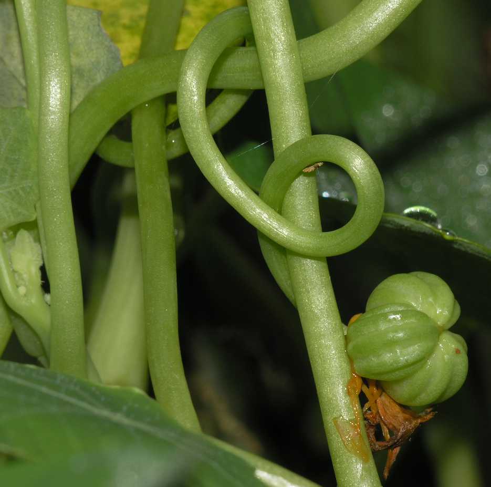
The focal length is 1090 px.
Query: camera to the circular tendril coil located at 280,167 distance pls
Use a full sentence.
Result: In this image, the depth of the circular tendril coil located at 280,167 is roughly 10.7 cm.
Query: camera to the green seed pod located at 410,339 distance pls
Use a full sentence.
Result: In this image, the depth of the green seed pod located at 410,339 is roughly 10.4 cm.
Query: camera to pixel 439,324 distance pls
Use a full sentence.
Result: In this image, the depth of pixel 439,324 is roughly 10.7 cm.
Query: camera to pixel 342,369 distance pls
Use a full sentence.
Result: In this image, the depth of pixel 342,369 is roughly 10.7 cm.
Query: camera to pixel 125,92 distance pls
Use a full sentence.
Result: In this image, the depth of pixel 125,92 is roughly 11.7 cm.
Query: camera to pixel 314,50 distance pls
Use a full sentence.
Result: In this image, the depth of pixel 314,50 is roughly 10.9 cm.
